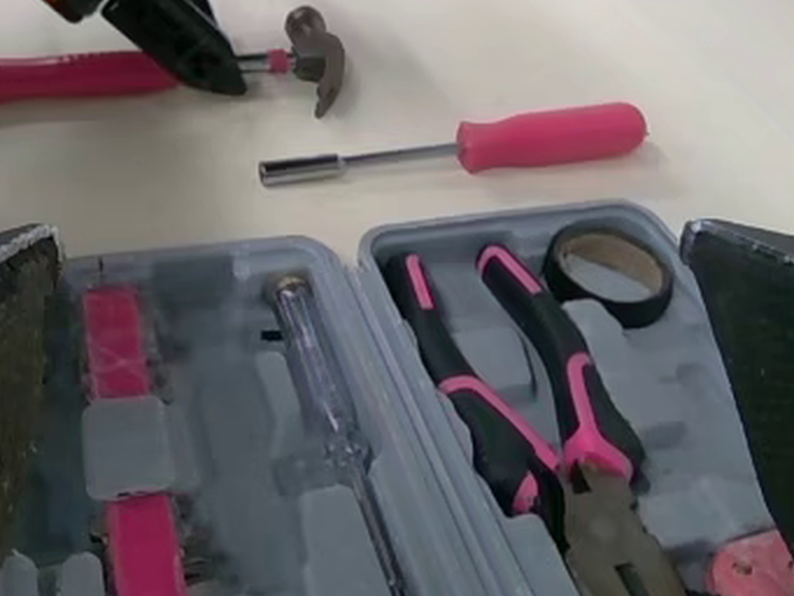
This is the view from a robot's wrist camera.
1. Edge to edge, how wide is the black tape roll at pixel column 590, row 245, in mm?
around 42 millimeters
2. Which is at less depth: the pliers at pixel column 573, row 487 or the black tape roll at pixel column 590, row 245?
the pliers
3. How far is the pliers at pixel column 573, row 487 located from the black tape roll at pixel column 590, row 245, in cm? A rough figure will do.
around 10 centimeters
